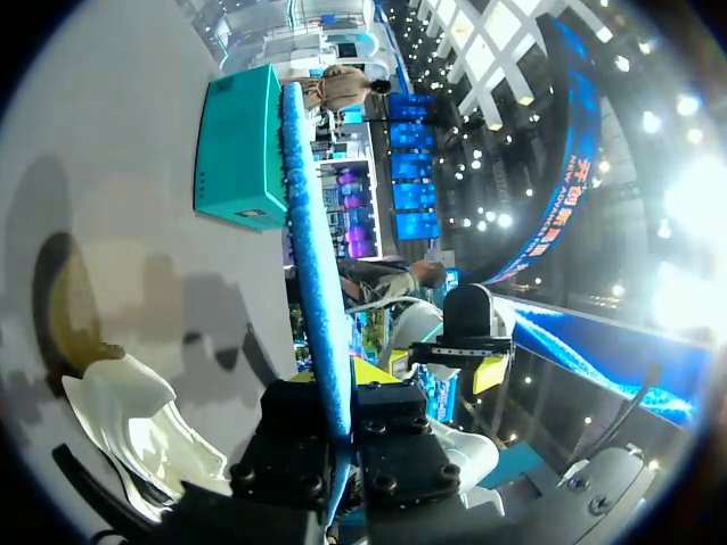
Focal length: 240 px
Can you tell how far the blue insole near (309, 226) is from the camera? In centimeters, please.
5.4 centimeters
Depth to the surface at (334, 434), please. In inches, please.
2.4 inches
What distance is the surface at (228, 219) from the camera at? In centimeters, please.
45.0 centimeters
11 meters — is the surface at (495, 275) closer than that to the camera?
Yep
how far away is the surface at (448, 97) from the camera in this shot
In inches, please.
191.4 inches
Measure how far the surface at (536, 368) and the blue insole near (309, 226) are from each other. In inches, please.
212.7 inches
